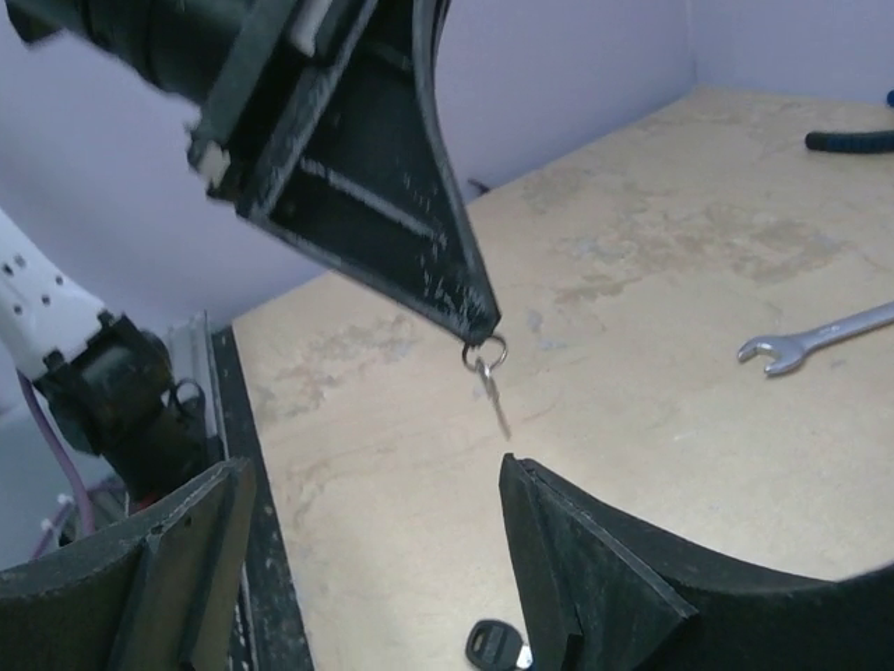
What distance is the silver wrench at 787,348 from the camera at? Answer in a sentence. In camera coordinates, the silver wrench at 787,348 has a depth of 393 millimetres.
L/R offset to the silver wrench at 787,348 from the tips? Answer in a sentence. The horizontal offset in the image from the tool tip to the silver wrench at 787,348 is 265 millimetres right.
